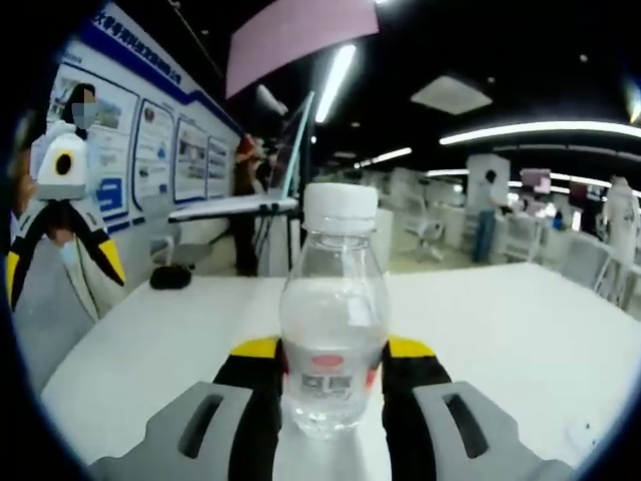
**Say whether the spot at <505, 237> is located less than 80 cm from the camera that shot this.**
no

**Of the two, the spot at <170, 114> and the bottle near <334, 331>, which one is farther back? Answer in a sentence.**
Of the spot at <170, 114> and the bottle near <334, 331>, the more distant from the viewpoint is the spot at <170, 114>.

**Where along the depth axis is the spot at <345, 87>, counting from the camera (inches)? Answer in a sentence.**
The spot at <345, 87> has a depth from the camera of 111.1 in.

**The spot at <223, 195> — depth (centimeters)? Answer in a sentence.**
From the lens, the spot at <223, 195> is about 376.4 cm away.

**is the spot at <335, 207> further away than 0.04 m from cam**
yes

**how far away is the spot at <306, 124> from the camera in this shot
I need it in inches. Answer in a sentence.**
The spot at <306, 124> sits 16.9 in from the camera.

